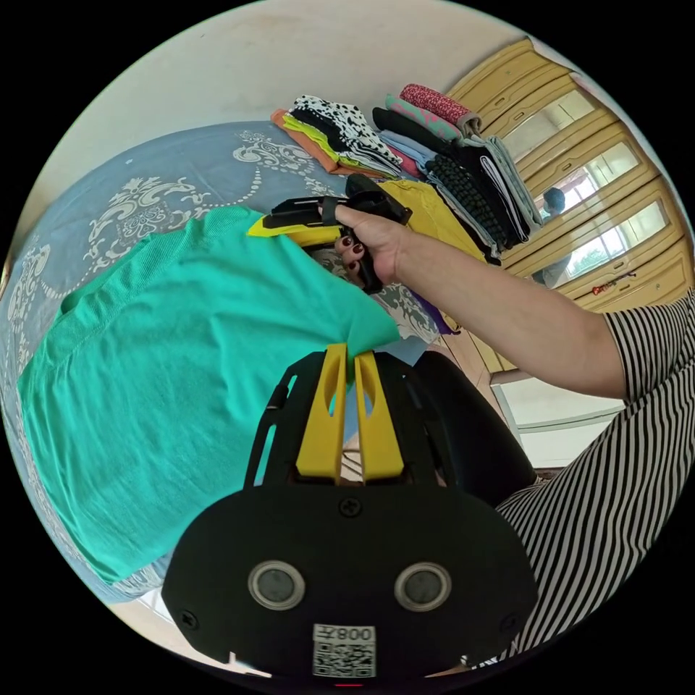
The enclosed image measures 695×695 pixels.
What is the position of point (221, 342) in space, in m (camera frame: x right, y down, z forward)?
(-0.203, -0.016, 0.284)

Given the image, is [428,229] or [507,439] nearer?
[507,439]

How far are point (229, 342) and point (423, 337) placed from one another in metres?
0.467

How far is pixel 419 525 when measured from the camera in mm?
41

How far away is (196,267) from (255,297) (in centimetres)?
13.7

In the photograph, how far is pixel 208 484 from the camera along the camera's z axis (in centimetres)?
22.0

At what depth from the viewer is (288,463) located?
0.063 metres

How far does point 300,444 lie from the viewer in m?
0.069

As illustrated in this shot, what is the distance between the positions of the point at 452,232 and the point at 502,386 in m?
1.951

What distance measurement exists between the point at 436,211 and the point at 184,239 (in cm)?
82.8

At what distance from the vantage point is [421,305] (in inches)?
22.18

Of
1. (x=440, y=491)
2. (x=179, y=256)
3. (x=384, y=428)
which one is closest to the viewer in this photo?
(x=440, y=491)

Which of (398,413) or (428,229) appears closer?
(398,413)

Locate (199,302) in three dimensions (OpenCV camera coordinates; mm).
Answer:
(-254, -84, 283)

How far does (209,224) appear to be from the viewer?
0.313m

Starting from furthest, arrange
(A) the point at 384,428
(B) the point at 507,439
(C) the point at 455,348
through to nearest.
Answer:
(C) the point at 455,348, (B) the point at 507,439, (A) the point at 384,428

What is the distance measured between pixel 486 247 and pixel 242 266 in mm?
1068

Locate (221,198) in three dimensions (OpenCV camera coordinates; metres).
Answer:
(-0.340, -0.413, 0.381)

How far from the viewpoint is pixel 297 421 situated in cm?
7.7

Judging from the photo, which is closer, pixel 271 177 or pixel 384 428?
pixel 384 428

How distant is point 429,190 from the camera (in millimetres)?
666

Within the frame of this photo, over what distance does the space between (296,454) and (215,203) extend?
0.618 metres

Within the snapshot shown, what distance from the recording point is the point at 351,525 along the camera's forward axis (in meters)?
0.042
